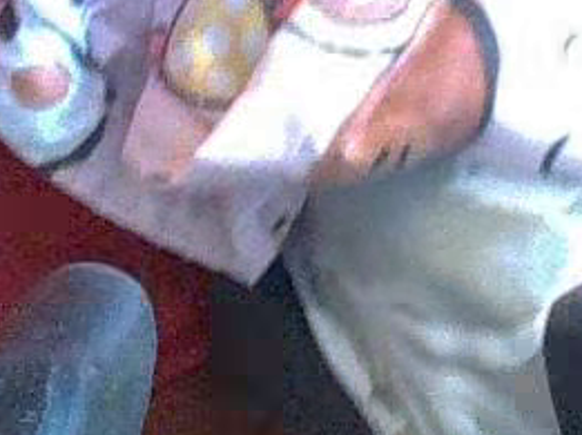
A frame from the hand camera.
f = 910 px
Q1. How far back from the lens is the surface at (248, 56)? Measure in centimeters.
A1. 41.0 centimeters

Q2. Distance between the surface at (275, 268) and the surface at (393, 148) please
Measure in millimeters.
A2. 206 millimeters

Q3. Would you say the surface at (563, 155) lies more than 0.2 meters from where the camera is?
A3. yes

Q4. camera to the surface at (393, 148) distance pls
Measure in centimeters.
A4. 38.7 centimeters

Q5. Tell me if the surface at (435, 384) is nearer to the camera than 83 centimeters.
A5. yes

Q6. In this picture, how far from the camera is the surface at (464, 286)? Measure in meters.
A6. 0.421 meters

